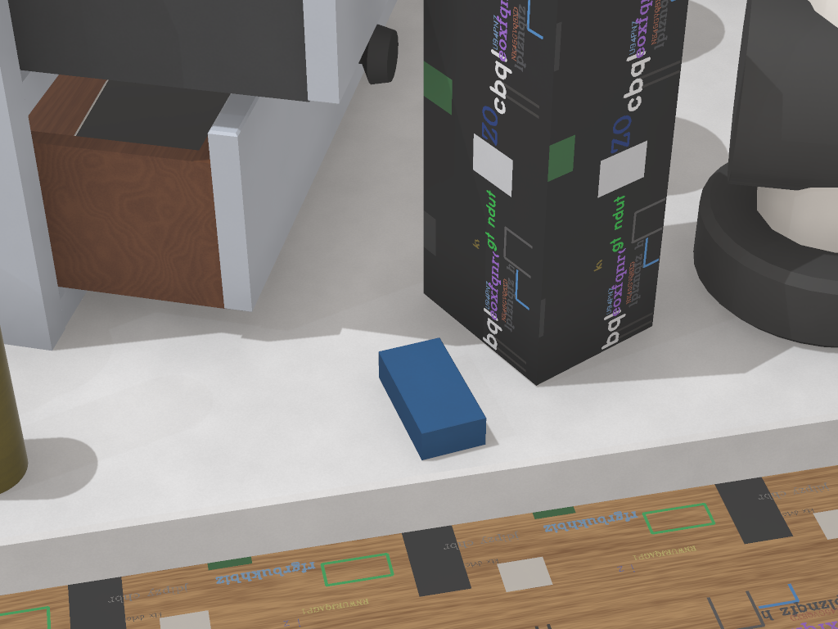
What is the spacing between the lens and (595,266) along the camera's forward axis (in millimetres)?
656

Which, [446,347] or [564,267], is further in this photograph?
[446,347]

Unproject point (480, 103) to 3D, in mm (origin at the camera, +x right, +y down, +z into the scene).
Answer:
(23, -80, 627)

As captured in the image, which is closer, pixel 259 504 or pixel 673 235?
pixel 259 504

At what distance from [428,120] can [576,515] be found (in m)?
0.88

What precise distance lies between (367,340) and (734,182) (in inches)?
6.54

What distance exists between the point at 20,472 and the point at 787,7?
347 millimetres

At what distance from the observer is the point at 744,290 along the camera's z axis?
2.272 feet

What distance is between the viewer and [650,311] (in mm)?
696

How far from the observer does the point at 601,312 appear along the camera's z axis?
674 mm

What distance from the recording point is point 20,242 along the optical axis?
65.8cm

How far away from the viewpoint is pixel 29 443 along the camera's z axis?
648 millimetres

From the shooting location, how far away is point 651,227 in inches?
26.19

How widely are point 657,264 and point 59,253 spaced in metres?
0.25

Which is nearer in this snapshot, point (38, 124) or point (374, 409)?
point (374, 409)

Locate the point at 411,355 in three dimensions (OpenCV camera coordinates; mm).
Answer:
(-3, 17, 666)

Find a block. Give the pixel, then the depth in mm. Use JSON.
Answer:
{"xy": [431, 399], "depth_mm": 645}

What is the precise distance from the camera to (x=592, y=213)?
637mm
